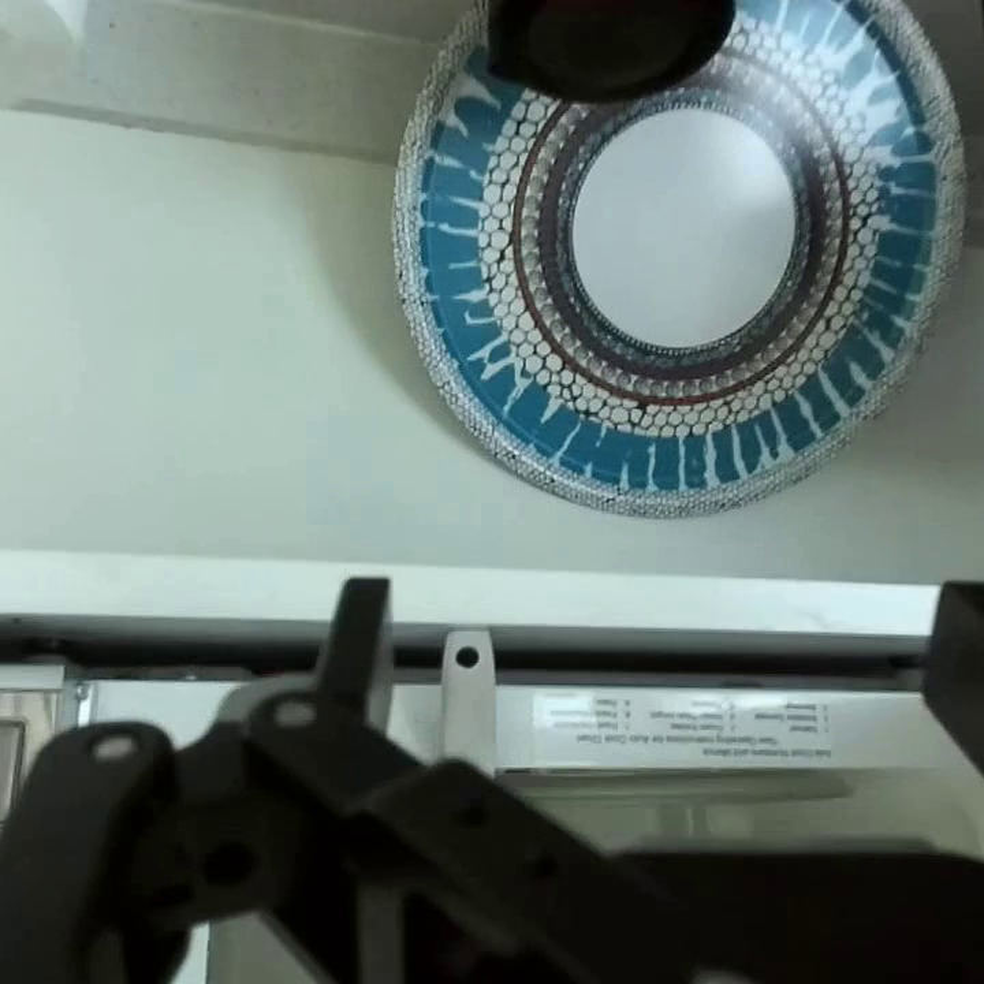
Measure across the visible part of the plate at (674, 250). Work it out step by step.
Real span: about 42.8 cm
Edge pixels: (397, 258), (957, 258)
Span in pixels = 957 - 397 = 560 px
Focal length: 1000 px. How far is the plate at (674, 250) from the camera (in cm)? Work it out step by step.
Distance from the camera = focal length * real span / span in pixels = 1000 * 42.8 / 560 = 76.4 cm
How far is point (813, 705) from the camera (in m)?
0.398
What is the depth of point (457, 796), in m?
0.093
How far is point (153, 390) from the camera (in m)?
0.703
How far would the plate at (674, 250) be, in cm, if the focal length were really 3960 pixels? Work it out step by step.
Distance from the camera = focal length * real span / span in pixels = 3960 * 42.8 / 560 = 302.7 cm
